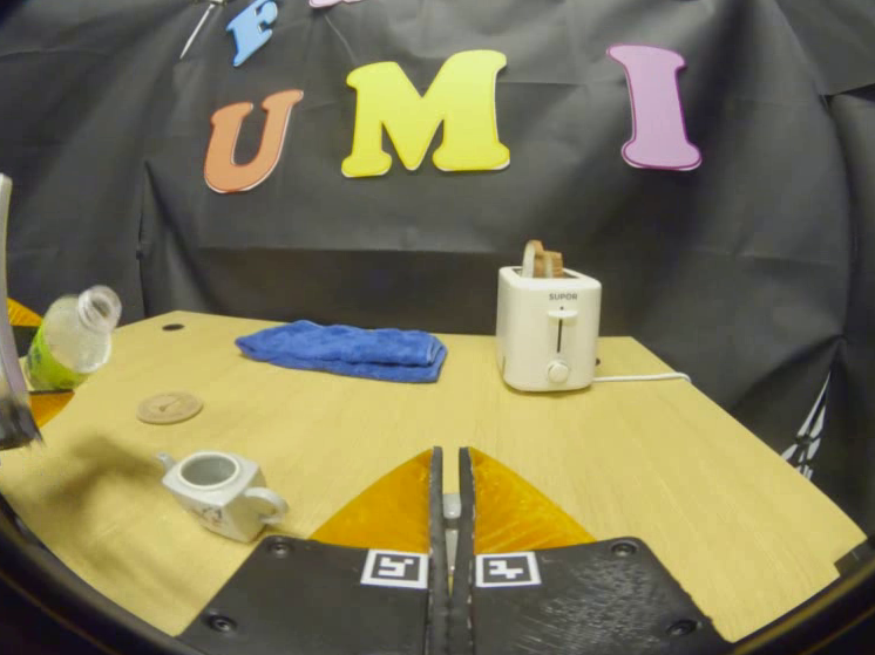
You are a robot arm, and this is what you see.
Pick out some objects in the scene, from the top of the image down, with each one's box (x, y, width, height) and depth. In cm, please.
purple letter: [608, 45, 93, 126], 54.7 cm
yellow letter: [341, 50, 169, 128], 65.9 cm
orange letter: [204, 89, 100, 104], 80.0 cm
white toaster: [496, 266, 105, 125], 45.5 cm
blue towel: [236, 320, 211, 63], 55.8 cm
round wooden coaster: [137, 391, 65, 33], 34.3 cm
white mug: [157, 451, 132, 90], 16.5 cm

